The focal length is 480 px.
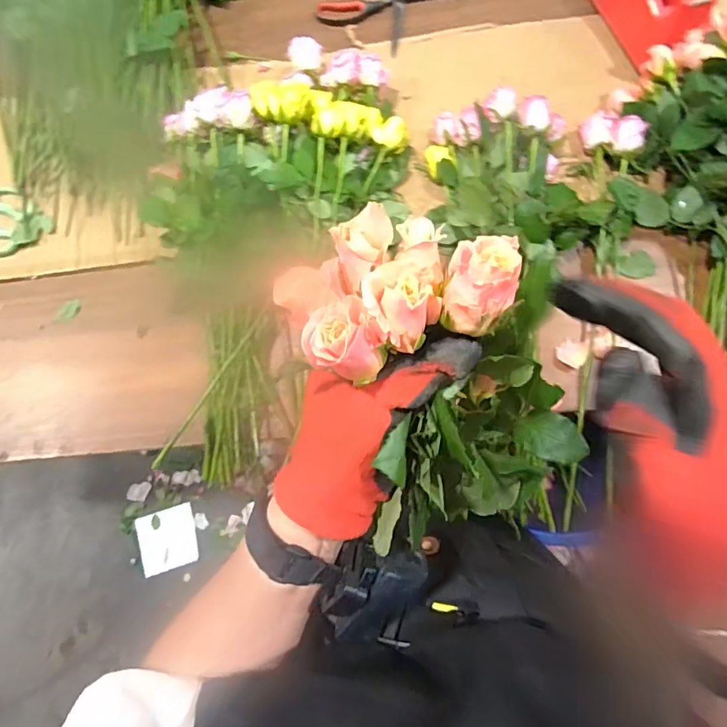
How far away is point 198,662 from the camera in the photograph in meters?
0.320

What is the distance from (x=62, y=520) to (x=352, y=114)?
1382 millimetres

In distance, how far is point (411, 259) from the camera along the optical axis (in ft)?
0.733

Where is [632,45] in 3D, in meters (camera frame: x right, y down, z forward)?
(0.389, -0.458, 0.654)

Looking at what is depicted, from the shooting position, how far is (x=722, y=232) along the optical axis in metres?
0.580

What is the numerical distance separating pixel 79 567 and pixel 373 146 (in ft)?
4.675

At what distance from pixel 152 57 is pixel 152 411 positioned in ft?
1.696

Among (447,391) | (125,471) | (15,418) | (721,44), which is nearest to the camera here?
(447,391)

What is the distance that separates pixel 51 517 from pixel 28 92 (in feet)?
3.719

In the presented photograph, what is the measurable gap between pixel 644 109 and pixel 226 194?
57.8 cm

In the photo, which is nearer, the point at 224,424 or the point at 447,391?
the point at 447,391

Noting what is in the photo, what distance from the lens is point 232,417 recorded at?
0.633 meters

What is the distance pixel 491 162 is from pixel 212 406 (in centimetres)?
48.0

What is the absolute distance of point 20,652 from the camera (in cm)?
145.6

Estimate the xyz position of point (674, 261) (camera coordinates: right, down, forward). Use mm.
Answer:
(437, -144, 652)

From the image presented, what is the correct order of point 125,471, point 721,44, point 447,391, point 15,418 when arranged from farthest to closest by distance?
point 125,471, point 15,418, point 721,44, point 447,391

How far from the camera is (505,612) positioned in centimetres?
34.7

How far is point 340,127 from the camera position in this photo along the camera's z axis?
0.611 m

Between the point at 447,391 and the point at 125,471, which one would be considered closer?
the point at 447,391

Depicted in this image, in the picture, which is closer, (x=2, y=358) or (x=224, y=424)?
(x=224, y=424)

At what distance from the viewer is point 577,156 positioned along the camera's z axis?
66.1 cm

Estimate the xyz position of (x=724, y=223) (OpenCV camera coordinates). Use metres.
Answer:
(0.452, -0.176, 0.577)

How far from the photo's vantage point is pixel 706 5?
1.928 feet
